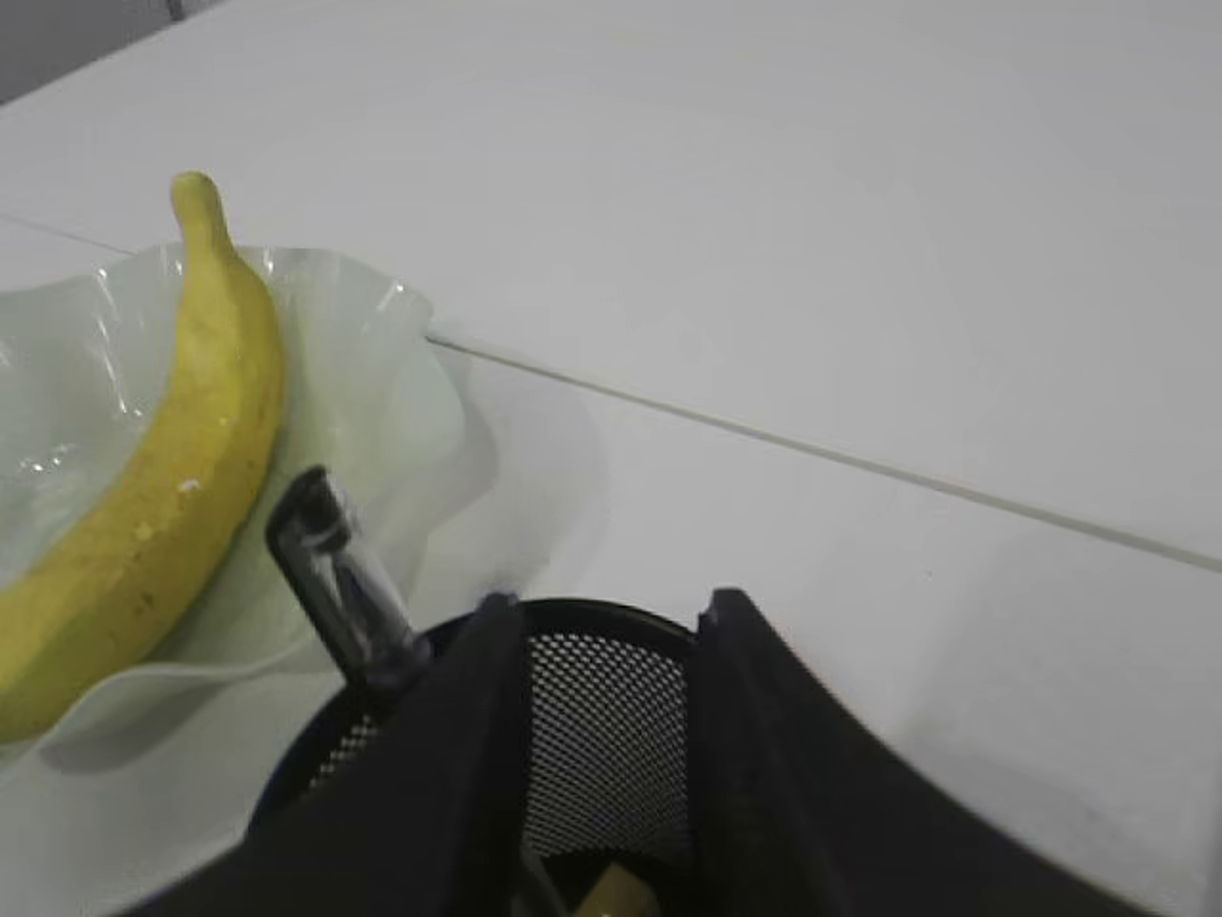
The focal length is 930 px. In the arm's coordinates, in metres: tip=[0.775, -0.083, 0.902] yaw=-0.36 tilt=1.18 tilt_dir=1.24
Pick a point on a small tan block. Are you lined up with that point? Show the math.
Small tan block: pixel (623, 887)
Going straight down, the gripper lands at: (646, 901)
Offset right in the image ~ -0.004 m
Offset up in the image ~ 0.003 m
Image right, in the arm's axes = (cos(yaw), sin(yaw)) = (cos(-0.36), sin(-0.36)) = (0.936, -0.352)
Image up, in the arm's axes = (-sin(yaw), cos(yaw)) = (0.352, 0.936)
Move = offset right * image right + offset up * image up = -0.004 * (0.936, -0.352) + 0.003 * (0.352, 0.936) = (-0.003, 0.004) m
New position = tip + move = (0.775, -0.083) + (-0.003, 0.004) = (0.772, -0.079) m
Length of the move = sqrt((-0.003)**2 + 0.004**2) = 0.005 m
Lined up (within 0.02 m)? 0.005 < 0.02, so yes
